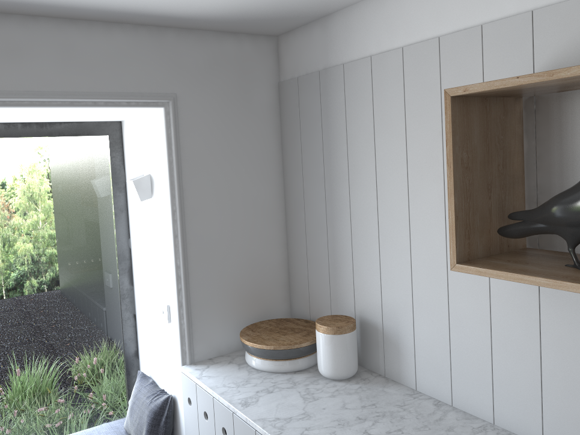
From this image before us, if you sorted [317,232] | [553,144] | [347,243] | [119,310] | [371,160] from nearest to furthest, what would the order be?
[553,144] < [371,160] < [347,243] < [317,232] < [119,310]

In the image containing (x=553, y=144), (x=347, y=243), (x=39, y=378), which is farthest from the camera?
(x=39, y=378)

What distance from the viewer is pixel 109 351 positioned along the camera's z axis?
8.71ft

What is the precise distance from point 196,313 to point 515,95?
1493 mm

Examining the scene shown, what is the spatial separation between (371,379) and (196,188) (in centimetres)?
102

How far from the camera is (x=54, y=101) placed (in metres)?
1.88

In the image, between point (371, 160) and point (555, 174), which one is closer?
point (555, 174)

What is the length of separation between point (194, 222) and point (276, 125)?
0.60 m

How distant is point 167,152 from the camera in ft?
7.05

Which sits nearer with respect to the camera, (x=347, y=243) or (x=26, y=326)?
(x=347, y=243)

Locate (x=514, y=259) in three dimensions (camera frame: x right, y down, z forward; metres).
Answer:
(0.56, 0.10, 1.37)

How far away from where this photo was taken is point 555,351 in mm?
1481

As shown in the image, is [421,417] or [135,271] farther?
[135,271]

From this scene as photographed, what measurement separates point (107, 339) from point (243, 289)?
0.80 m

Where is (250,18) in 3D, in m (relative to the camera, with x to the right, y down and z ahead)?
(-0.16, -0.79, 2.07)

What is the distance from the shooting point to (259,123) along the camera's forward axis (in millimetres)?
2376

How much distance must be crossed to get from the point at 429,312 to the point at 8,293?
1.83 meters

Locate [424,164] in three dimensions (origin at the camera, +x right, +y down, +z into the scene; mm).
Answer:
(443, -176, 1771)

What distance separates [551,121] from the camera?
1.41 m

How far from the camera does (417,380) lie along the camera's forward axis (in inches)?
75.2

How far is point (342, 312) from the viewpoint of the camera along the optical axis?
7.26 feet

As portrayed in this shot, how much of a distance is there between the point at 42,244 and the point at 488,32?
6.76ft

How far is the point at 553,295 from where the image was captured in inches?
57.7
